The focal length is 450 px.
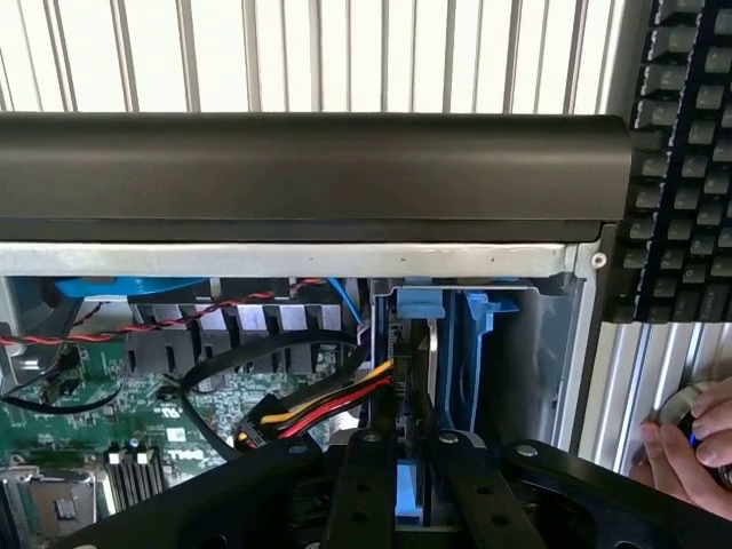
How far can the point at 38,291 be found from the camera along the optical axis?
0.542 feet

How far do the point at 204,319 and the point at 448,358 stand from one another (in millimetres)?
122

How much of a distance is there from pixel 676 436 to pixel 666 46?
284 millimetres

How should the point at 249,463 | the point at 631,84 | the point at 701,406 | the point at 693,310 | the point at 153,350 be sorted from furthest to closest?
1. the point at 701,406
2. the point at 693,310
3. the point at 631,84
4. the point at 153,350
5. the point at 249,463

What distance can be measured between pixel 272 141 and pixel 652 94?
24.4 centimetres

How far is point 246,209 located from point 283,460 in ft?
0.24

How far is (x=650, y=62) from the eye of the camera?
26.0 centimetres

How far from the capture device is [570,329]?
6.19 inches

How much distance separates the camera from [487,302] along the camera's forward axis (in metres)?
0.19

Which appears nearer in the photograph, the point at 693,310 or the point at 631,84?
the point at 631,84

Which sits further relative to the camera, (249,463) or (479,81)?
(479,81)

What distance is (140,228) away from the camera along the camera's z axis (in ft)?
0.45

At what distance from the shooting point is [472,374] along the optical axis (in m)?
0.20

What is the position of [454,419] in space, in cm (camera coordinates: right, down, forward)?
(4.3, 6.7, 21.6)

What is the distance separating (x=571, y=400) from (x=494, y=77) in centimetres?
21.6

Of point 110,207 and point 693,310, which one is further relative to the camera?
point 693,310

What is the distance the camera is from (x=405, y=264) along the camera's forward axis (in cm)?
14.1

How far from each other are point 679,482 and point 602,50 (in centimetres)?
31.8

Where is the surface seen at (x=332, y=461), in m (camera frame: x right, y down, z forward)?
(-0.008, 0.043, 0.106)

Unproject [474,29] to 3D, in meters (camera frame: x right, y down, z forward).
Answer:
(0.068, -0.157, 0.280)

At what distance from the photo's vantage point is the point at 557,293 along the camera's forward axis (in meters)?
0.16

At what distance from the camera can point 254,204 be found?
0.13 meters

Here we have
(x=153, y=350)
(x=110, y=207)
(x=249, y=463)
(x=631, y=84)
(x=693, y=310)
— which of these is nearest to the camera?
(x=249, y=463)
